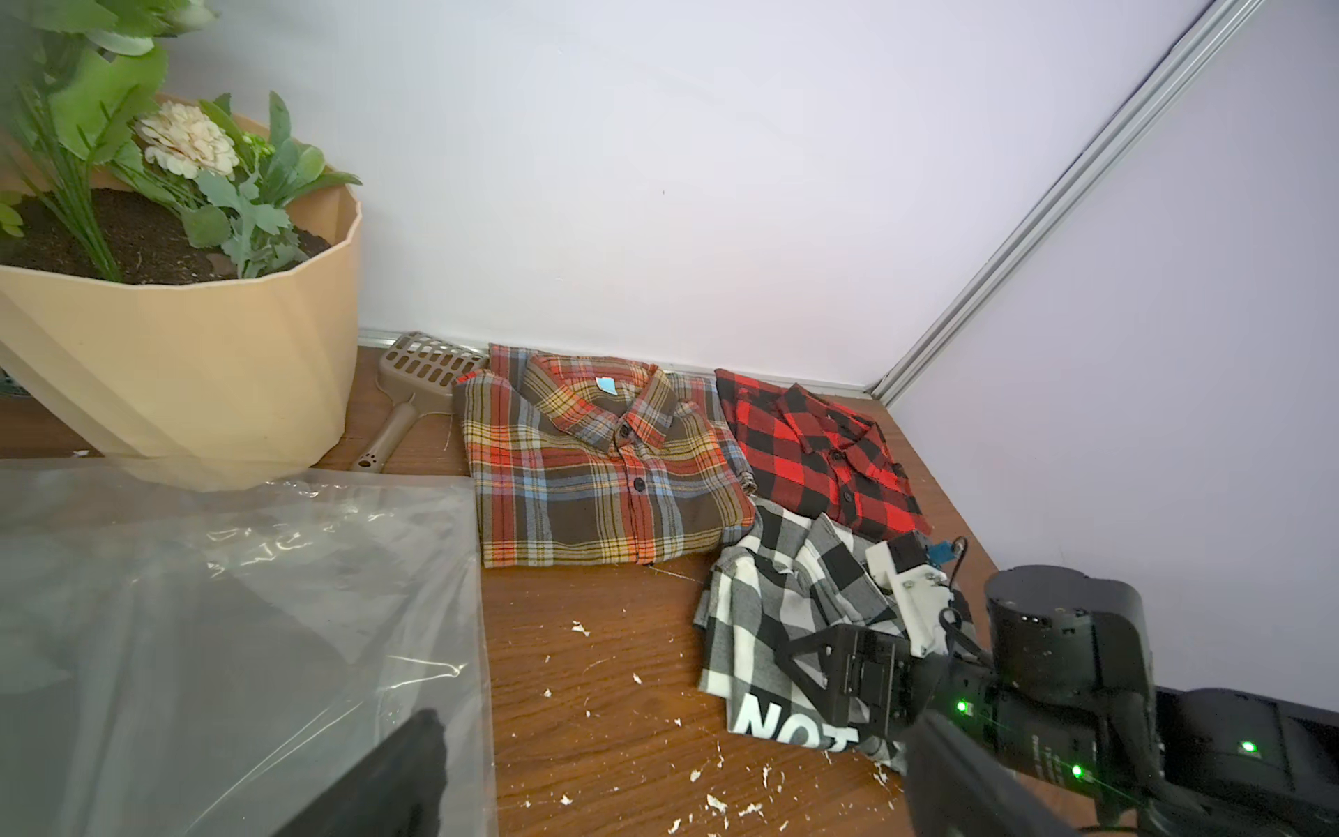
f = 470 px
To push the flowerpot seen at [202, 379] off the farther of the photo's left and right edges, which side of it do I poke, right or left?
Left
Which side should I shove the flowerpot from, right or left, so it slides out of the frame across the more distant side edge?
Left
